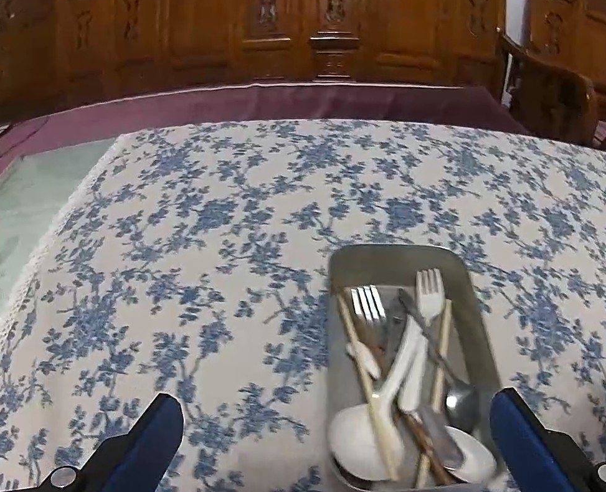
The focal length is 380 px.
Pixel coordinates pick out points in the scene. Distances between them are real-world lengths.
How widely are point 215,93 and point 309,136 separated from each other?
0.655 m

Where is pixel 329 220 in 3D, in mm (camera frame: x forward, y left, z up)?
(446, -30, 30)

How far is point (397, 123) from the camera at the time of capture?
660mm

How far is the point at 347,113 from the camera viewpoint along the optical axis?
0.951m

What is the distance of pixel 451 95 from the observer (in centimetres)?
109.7

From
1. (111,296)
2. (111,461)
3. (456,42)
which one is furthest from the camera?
(456,42)

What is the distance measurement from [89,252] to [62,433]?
23.3cm

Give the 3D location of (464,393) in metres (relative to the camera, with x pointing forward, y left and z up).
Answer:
(0.275, -0.130, -0.118)

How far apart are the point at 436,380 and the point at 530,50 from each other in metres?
1.374

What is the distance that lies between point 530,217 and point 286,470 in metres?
0.439

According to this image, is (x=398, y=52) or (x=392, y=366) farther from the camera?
(x=398, y=52)

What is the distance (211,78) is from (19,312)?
3.510ft

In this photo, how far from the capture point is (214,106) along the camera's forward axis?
1.040m

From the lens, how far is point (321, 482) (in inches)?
9.08

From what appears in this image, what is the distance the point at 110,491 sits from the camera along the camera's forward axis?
0.066m

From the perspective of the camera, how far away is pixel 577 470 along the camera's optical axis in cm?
5.8

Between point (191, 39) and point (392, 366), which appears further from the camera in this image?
point (191, 39)

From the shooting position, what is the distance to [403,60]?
3.794ft

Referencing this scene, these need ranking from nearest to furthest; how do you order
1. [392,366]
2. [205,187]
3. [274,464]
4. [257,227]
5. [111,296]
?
[274,464] → [392,366] → [111,296] → [257,227] → [205,187]

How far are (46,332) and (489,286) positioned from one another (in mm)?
468

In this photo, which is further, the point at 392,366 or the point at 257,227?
the point at 257,227

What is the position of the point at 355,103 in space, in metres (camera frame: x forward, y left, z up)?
(1.001, -0.139, 0.395)

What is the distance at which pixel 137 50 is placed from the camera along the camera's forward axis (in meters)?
1.157
